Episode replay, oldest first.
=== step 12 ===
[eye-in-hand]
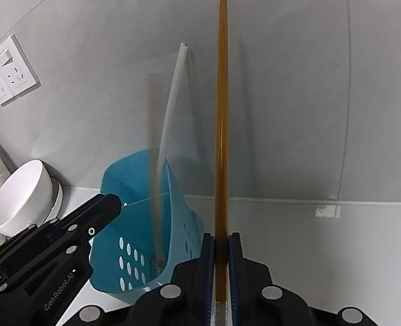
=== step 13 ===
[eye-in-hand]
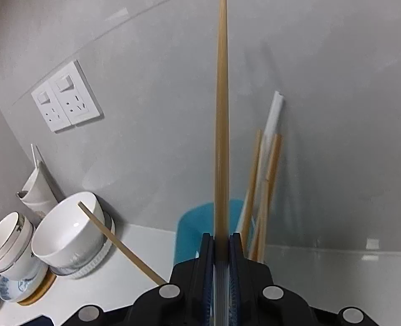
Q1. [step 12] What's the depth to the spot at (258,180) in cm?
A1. 32

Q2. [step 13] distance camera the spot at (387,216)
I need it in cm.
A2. 23

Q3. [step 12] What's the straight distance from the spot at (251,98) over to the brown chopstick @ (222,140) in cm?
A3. 13

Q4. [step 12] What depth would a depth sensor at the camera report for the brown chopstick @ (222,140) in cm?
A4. 13

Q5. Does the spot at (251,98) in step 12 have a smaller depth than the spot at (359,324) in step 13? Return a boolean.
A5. False

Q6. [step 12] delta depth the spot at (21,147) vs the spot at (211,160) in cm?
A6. 15

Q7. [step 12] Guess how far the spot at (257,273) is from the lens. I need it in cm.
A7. 9

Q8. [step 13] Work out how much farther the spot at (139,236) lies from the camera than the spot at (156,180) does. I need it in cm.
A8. 10

